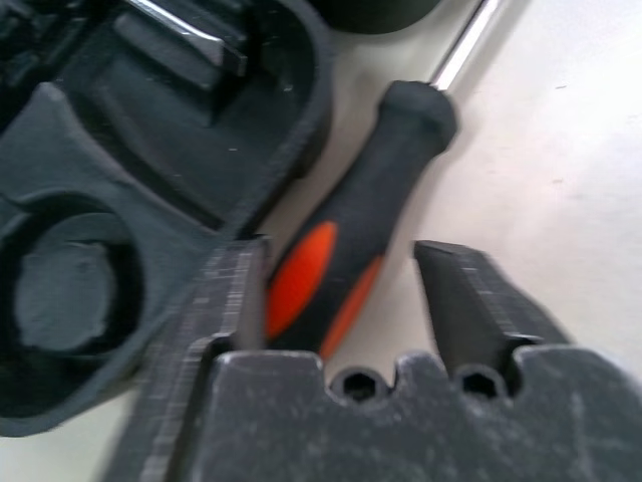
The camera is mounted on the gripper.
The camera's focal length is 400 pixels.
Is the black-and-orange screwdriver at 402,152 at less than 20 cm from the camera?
yes

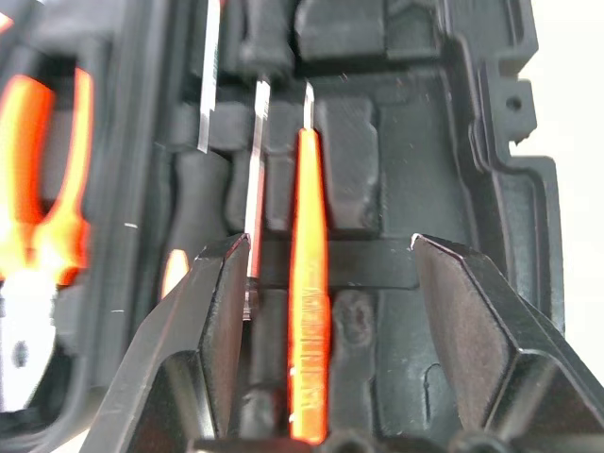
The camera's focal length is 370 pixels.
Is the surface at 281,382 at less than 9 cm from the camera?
no

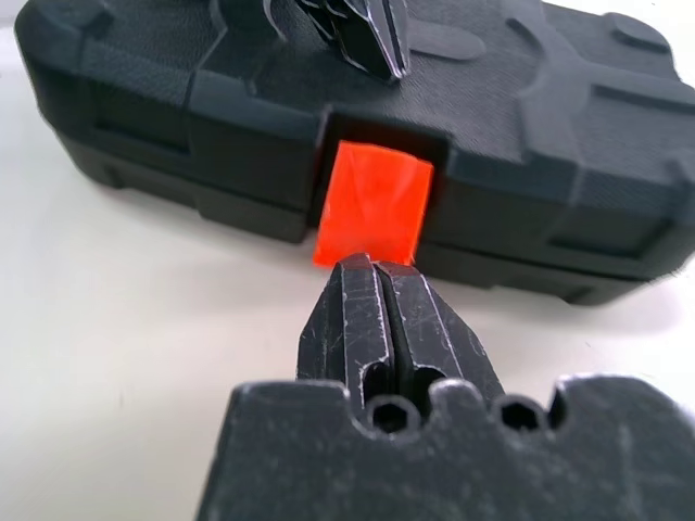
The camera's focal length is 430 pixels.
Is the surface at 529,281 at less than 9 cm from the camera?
no

